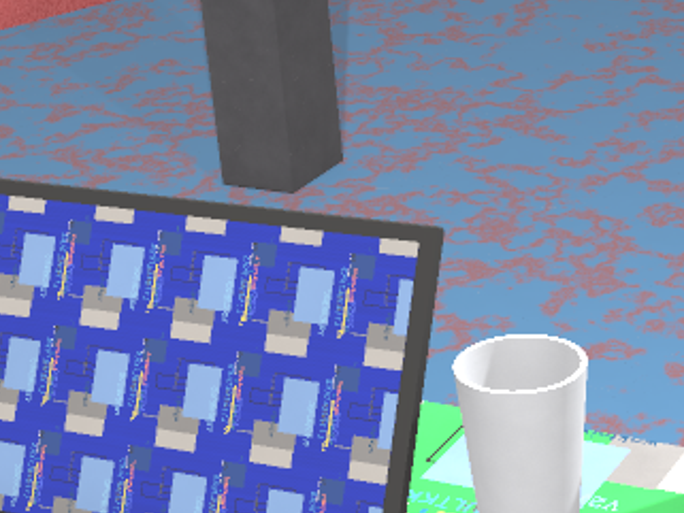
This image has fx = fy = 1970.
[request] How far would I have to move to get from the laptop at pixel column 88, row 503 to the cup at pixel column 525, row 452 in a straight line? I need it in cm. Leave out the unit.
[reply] 24
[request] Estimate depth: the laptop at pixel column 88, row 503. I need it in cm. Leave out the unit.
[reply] 103
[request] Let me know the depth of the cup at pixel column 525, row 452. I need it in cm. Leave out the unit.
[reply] 94
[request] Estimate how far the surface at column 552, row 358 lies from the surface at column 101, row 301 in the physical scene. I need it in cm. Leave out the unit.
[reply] 24
